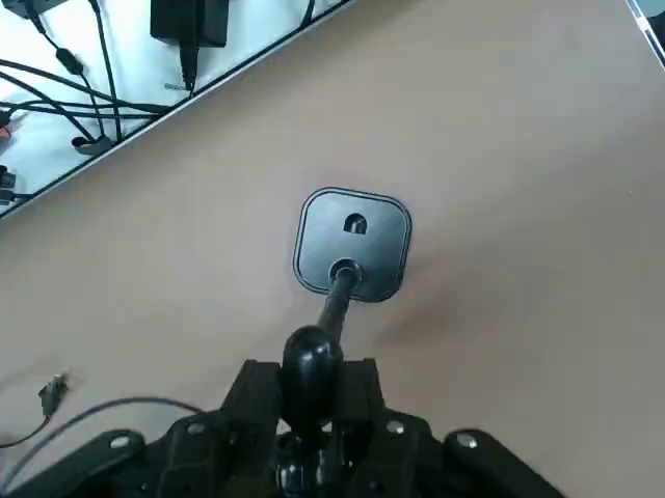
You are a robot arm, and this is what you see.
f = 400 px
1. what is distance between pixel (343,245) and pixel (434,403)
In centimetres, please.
Around 21.4 cm, point to point.
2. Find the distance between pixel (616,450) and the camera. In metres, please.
Approximately 0.457 m.
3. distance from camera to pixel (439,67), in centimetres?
About 45.6 cm from the camera.
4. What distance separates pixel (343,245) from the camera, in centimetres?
The camera is 45.1 cm from pixel (343,245).
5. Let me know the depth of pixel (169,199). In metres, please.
About 0.480 m from the camera.
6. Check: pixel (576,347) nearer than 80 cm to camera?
yes
